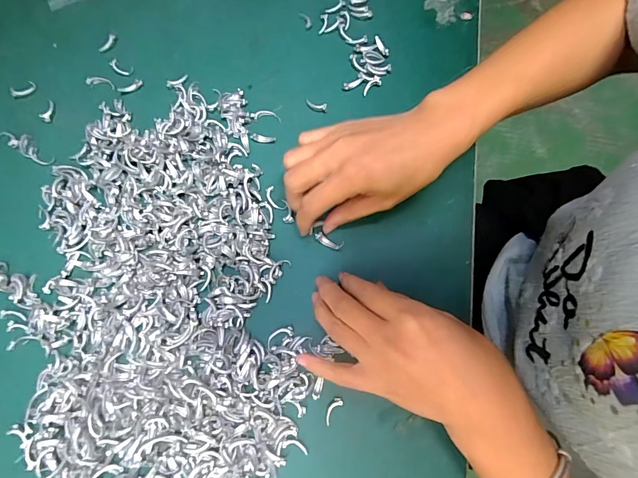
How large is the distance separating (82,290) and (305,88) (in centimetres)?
24.9

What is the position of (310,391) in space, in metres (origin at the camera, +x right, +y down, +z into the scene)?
(-0.006, 0.110, 0.276)

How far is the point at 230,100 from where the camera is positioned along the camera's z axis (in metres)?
0.343

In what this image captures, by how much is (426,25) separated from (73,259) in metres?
0.373

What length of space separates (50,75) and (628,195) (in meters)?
0.471

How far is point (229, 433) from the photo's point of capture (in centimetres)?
26.8

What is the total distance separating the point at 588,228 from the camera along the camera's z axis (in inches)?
9.55

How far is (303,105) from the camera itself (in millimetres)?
342

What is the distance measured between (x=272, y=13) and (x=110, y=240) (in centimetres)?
26.5

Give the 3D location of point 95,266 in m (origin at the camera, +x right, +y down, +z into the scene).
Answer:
(-0.176, 0.022, 0.308)

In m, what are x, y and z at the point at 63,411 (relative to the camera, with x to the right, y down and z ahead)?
(-0.179, 0.121, 0.273)

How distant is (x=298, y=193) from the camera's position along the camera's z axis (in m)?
0.281

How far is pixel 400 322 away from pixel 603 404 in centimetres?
11.5

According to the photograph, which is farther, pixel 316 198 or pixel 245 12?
pixel 245 12

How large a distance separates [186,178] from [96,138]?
0.091 metres

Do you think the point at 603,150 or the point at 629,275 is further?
the point at 603,150

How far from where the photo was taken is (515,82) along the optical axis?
10.79 inches

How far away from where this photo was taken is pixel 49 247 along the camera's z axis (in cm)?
31.4

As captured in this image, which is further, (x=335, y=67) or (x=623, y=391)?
(x=335, y=67)

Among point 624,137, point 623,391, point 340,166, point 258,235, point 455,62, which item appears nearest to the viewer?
point 623,391

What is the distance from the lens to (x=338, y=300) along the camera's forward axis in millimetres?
256

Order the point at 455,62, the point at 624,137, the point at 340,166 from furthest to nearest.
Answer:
the point at 624,137 > the point at 455,62 > the point at 340,166

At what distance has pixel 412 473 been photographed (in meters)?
0.264
